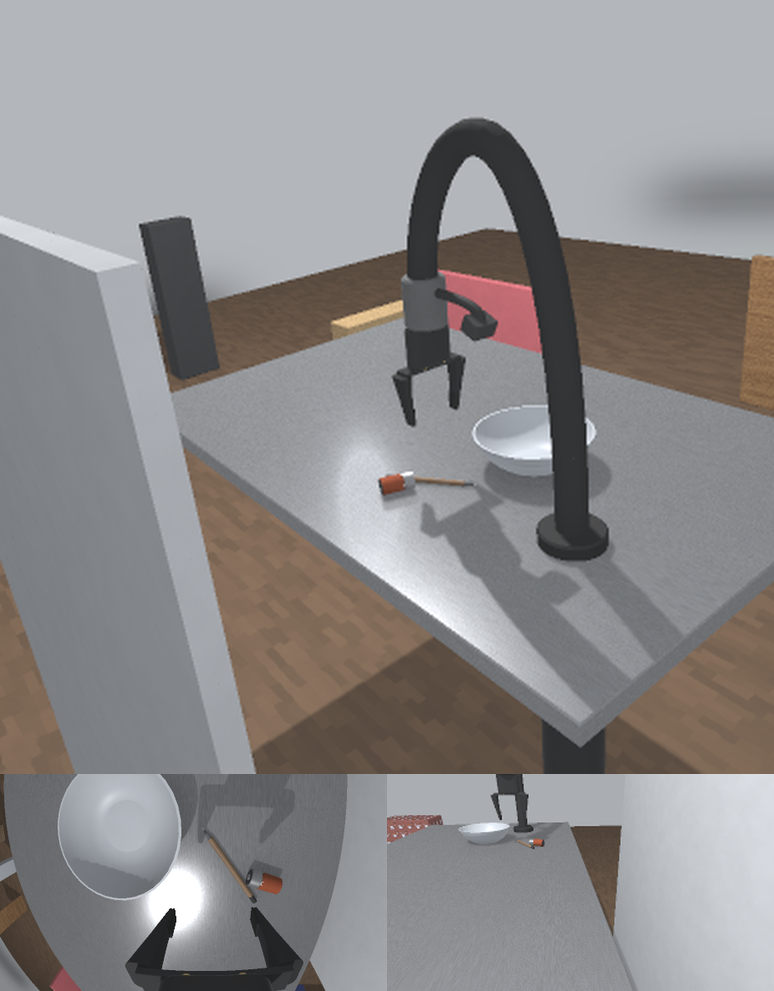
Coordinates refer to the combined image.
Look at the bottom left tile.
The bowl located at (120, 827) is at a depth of 24.5 centimetres.
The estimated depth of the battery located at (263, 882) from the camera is 23.8 centimetres.
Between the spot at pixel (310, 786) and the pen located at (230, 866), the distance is 17.2 centimetres.
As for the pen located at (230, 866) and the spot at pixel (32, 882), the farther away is the spot at pixel (32, 882).
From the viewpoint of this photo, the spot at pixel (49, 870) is 29.5 centimetres away.
